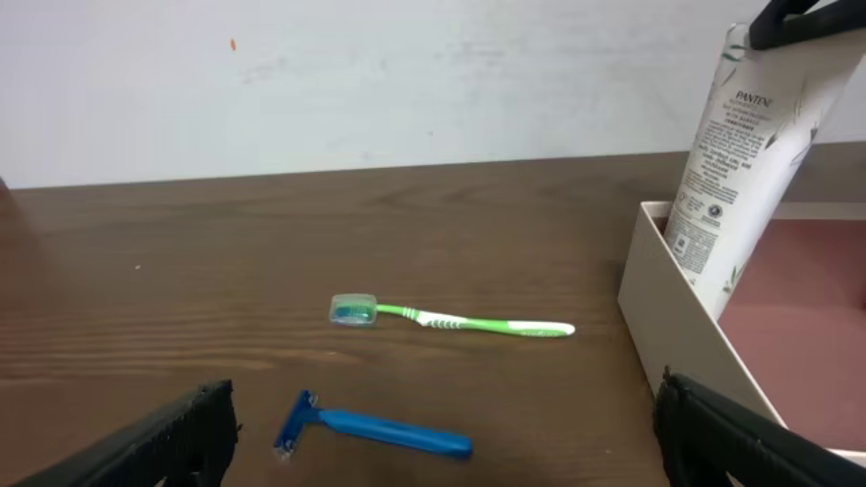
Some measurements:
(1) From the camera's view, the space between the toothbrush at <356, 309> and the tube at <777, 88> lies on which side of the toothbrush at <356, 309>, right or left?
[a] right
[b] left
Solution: a
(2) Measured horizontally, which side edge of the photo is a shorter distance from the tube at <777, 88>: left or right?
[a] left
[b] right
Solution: b
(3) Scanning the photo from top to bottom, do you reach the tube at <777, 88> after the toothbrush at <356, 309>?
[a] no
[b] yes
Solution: a
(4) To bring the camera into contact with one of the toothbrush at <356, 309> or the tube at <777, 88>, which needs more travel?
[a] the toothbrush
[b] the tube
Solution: a
